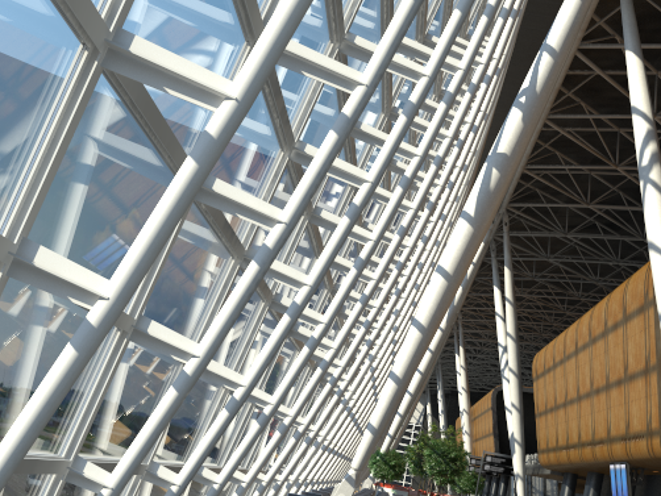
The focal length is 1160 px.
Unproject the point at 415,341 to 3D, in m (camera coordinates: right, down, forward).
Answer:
(1.69, 1.85, 23.19)

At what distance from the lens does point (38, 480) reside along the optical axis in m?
7.85

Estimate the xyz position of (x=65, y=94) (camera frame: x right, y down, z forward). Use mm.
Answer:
(-1279, -727, 5796)

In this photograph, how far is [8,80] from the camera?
5156mm

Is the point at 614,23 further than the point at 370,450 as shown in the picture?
Yes

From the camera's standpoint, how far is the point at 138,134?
7.09 m

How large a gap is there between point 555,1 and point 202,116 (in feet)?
80.6

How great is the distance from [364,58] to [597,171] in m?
45.4

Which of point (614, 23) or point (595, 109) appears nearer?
point (614, 23)

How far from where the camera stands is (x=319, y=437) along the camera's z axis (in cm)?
2415

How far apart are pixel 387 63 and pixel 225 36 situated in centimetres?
125

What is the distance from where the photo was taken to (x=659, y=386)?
2878 cm

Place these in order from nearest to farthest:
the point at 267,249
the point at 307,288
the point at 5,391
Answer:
1. the point at 5,391
2. the point at 267,249
3. the point at 307,288

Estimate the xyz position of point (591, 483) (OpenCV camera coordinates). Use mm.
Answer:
(10007, 8909, 43776)

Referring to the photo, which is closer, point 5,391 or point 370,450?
point 5,391

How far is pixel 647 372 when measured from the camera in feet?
98.4

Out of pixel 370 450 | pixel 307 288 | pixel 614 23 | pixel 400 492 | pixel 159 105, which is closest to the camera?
pixel 159 105

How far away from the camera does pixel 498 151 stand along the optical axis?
75.4ft

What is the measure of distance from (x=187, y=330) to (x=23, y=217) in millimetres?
4824

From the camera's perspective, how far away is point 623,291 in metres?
32.9

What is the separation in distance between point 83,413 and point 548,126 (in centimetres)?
4356

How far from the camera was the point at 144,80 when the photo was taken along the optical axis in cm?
585

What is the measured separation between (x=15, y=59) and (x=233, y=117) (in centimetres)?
108
